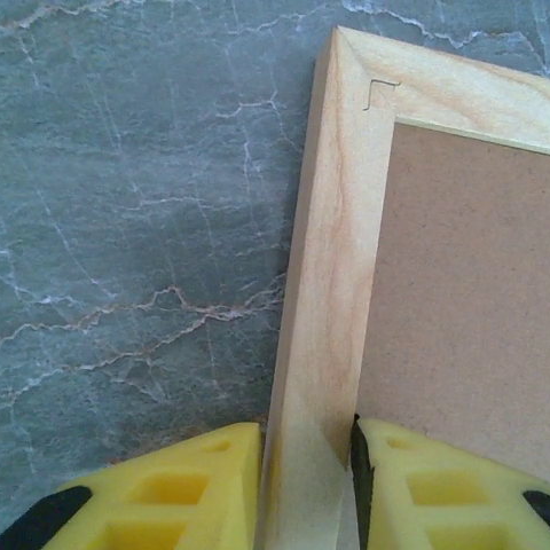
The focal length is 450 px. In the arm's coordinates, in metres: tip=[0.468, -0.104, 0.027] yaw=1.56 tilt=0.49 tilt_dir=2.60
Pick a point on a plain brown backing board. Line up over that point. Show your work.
Plain brown backing board: pixel (519, 340)
Going straight down, the gripper lands at: (307, 442)
Error right in the image ≈ 0.056 m
Error up in the image ≈ 0.018 m
Image right, in the arm's axes = (cos(yaw), sin(yaw)) = (cos(1.56), sin(1.56)) = (0.011, 1.000)
Image up, in the arm's axes = (-sin(yaw), cos(yaw)) = (-1.000, 0.011)
Move = error right * image right + error up * image up = 0.056 * (0.011, 1.000) + 0.018 * (-1.000, 0.011) = (-0.017, 0.056) m
New position = tip + move = (0.468, -0.104) + (-0.017, 0.056) = (0.451, -0.048) m
Distance to move = sqrt((-0.017)^2 + 0.056^2) = 0.059 m
Lined up already (within 0.02 m)? 0.059 >= 0.02, so no
